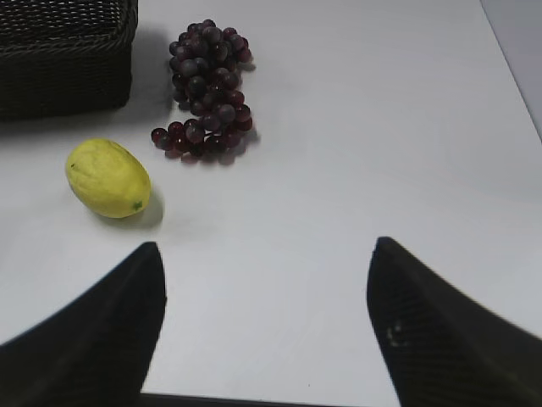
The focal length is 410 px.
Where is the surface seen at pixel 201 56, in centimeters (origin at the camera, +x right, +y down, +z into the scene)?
(-8.1, -15.1, 47.8)

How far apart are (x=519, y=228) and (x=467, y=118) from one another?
0.154m

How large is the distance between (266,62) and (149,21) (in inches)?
7.53

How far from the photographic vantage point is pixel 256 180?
441 mm

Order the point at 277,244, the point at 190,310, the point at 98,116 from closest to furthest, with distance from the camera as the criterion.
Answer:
the point at 190,310, the point at 277,244, the point at 98,116

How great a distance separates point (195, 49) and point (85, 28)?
19.7cm

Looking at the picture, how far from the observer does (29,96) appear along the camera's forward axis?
44.9cm

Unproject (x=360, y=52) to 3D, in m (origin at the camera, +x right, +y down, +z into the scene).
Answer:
(0.121, -0.187, 0.575)

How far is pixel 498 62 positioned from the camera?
56.7 centimetres

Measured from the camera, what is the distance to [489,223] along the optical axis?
0.410 meters

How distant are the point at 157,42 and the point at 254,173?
0.878 feet

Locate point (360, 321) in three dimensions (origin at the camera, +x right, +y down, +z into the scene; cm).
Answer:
(7.3, 11.2, 35.1)

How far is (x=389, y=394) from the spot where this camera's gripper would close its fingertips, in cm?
25.0

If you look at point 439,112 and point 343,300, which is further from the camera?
point 439,112

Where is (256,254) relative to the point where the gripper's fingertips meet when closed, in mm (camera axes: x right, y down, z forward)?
(-14, 37, 266)

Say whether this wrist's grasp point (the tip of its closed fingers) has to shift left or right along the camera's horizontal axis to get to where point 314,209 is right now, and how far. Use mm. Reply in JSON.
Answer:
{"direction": "right", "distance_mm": 43}

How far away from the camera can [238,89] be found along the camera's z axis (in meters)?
0.523

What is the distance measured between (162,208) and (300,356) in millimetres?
195

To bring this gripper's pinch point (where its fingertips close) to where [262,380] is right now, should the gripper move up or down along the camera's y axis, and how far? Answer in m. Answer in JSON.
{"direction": "down", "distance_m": 0.122}

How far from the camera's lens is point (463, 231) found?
40.5 cm

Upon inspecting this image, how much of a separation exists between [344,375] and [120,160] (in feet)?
0.861

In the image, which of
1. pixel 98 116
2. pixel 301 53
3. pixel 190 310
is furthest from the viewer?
pixel 301 53

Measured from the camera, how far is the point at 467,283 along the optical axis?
1.218 feet

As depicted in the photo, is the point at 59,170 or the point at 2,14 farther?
the point at 2,14

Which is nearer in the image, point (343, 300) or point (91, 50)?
point (343, 300)

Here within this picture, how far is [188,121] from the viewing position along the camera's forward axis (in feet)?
1.461

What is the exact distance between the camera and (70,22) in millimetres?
559
